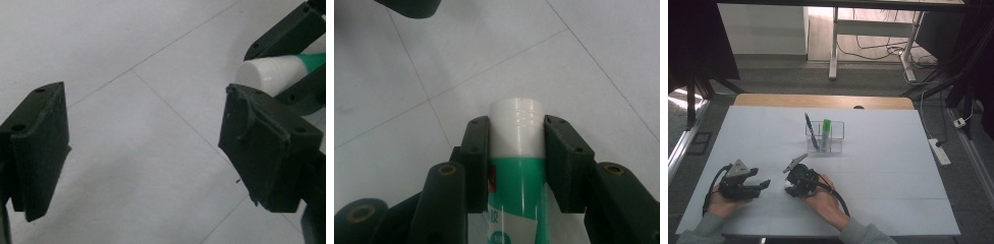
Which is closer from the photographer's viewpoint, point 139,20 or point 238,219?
point 238,219

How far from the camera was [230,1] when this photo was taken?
207 mm

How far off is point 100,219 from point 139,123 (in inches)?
2.08

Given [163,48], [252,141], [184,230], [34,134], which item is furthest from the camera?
[163,48]

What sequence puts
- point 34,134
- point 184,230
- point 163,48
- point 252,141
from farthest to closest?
point 163,48 → point 184,230 → point 252,141 → point 34,134

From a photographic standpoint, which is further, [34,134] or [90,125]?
[90,125]

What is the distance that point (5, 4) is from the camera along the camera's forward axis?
0.175 meters

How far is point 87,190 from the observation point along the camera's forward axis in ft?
0.412

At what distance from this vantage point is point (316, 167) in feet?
0.264

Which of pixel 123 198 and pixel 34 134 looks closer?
pixel 34 134

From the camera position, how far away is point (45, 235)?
113 millimetres

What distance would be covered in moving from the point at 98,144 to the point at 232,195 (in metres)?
0.068

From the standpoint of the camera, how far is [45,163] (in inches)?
3.27

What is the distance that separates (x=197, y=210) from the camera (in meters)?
0.130

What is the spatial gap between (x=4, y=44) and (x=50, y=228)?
4.47 inches

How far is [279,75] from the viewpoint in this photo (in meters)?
0.146

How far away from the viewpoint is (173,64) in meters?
0.171

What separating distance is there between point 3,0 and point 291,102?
18.5 cm

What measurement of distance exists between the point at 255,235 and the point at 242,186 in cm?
2.2

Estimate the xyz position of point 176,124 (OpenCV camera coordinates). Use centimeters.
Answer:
(0.7, 0.1, 15.1)

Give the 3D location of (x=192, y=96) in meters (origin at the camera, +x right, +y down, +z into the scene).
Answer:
(0.016, -0.014, 0.162)

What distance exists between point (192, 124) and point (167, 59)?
0.149 ft

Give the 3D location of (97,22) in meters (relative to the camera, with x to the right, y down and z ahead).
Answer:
(-0.042, -0.064, 0.179)
